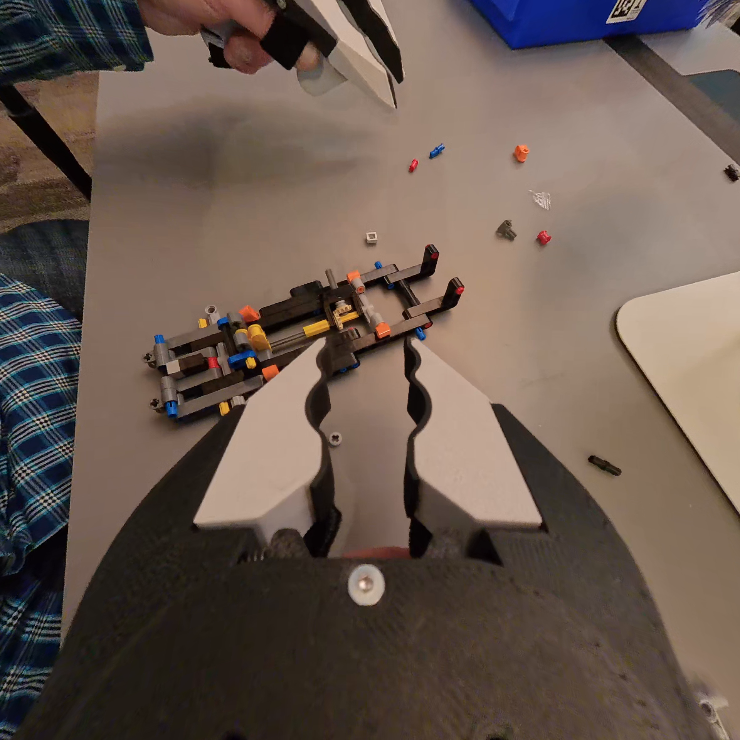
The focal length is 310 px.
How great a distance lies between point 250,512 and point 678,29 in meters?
0.706

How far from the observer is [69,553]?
0.517 ft

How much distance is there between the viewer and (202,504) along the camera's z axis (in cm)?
6.5

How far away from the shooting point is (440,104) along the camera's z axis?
0.319 m

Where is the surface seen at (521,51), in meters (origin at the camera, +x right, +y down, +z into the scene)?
(0.178, -0.375, 0.365)

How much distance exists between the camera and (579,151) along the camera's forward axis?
11.71 inches

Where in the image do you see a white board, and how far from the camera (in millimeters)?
(688, 368), 207 millimeters

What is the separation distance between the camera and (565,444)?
0.189 metres

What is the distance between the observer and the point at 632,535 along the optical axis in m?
0.170

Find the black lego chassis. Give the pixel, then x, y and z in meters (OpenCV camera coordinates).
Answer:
(305, 329), at (-0.042, -0.027, 0.203)

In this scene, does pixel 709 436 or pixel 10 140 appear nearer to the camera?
pixel 709 436

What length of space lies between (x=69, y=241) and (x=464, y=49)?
461mm

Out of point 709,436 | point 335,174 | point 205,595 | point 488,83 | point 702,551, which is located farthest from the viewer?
point 488,83

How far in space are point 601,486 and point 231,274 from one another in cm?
27.8

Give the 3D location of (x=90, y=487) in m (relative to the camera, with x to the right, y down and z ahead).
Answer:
(-0.153, 0.064, 0.170)

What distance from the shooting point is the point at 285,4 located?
0.190 meters

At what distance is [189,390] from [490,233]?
249mm

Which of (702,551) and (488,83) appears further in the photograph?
(488,83)

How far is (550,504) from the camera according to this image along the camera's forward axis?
66mm
